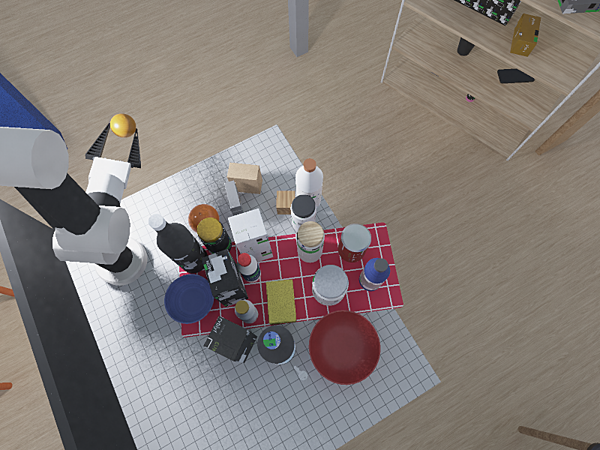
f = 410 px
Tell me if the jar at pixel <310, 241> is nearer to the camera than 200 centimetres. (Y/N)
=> Y.
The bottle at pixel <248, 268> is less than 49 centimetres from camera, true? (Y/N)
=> N.
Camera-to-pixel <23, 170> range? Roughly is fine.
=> Depth: 65 centimetres.
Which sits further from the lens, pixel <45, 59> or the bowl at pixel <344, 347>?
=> I'd go with pixel <45, 59>.
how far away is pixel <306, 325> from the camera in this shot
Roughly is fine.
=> The camera is 104 centimetres from pixel <306, 325>.
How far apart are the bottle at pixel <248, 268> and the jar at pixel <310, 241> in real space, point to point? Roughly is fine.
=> It's about 16 centimetres.
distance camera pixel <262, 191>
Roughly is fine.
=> Approximately 116 centimetres.
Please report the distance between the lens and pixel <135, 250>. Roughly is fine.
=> Pixel <135, 250> sits about 107 centimetres away.
